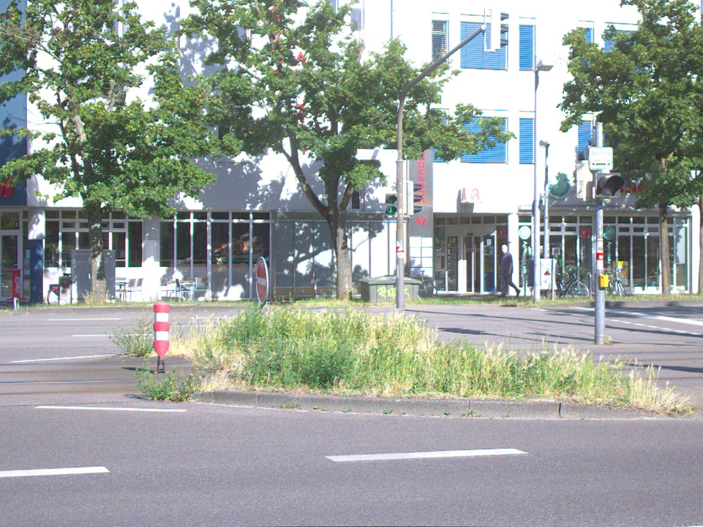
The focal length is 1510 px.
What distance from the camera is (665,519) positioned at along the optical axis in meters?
8.43

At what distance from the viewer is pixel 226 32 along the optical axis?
45572 millimetres

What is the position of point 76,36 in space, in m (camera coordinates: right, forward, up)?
(-7.31, 40.06, 6.00)

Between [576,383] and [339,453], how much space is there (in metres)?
3.35

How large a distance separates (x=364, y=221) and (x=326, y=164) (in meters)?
2.34

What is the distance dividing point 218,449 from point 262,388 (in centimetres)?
291

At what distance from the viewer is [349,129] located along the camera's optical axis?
4545 centimetres

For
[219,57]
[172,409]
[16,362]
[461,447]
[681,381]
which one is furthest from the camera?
[219,57]

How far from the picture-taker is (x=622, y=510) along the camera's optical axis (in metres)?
8.60

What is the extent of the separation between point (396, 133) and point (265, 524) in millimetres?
35063

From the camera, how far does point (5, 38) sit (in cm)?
3827

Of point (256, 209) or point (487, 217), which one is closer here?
point (256, 209)

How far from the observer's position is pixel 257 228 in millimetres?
51496

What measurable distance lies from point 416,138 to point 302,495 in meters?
34.1

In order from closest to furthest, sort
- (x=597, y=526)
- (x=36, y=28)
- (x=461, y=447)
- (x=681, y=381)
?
(x=597, y=526)
(x=461, y=447)
(x=681, y=381)
(x=36, y=28)

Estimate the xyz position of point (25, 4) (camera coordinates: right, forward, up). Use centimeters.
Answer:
(-844, 3903, 666)

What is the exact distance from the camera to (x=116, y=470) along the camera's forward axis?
10017 mm

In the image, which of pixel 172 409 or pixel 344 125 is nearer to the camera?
pixel 172 409

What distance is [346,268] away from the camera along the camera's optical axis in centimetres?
5095

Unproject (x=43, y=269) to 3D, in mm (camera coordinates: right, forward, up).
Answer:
(-9912, 48568, -189)

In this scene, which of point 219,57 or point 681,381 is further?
point 219,57

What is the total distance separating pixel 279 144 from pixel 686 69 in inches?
463

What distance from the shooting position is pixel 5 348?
882 inches
